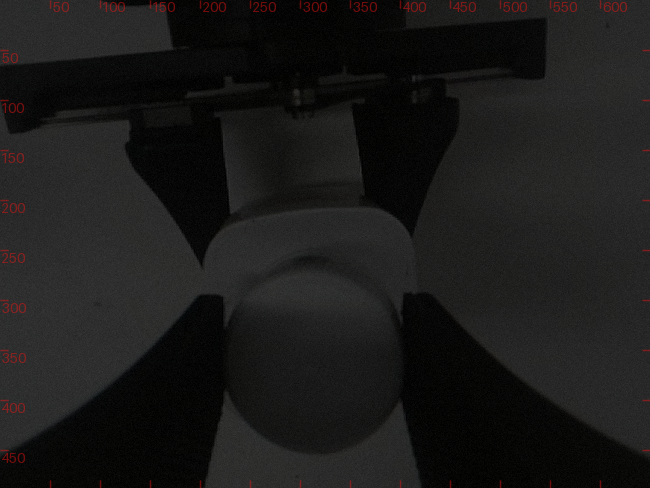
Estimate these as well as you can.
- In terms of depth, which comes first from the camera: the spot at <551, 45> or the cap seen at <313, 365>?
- The cap seen at <313, 365>.
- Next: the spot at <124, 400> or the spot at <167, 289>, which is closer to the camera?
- The spot at <124, 400>.
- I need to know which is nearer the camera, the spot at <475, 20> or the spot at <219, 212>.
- The spot at <219, 212>.
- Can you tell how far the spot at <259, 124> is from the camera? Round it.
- 24 cm.
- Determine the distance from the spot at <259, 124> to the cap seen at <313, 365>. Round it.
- 16 cm.
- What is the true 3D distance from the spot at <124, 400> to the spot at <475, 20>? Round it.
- 22 cm.
